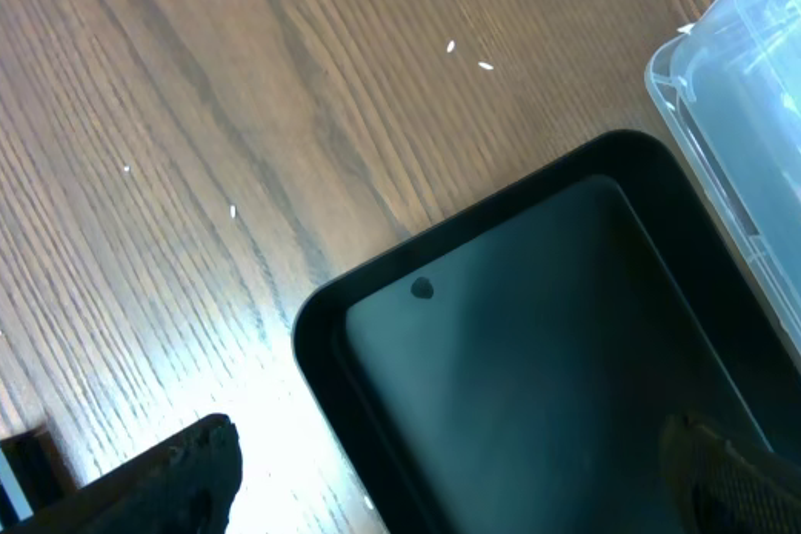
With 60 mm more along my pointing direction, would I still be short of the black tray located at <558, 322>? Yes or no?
yes
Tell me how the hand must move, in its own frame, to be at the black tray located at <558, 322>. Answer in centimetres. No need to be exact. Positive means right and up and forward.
[+6, -7, +15]
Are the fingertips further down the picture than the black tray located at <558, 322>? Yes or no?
yes
